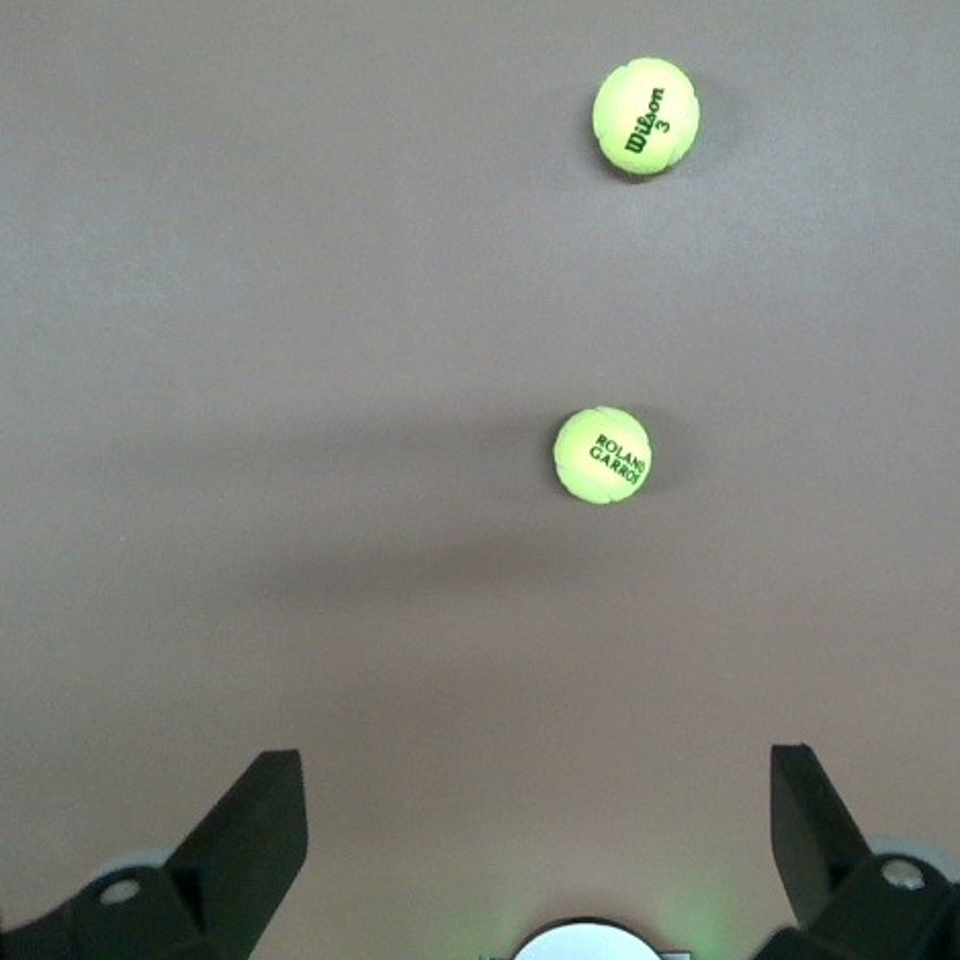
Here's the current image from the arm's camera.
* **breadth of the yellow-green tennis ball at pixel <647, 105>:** 6.6 centimetres
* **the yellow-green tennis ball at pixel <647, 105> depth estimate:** 48.6 centimetres
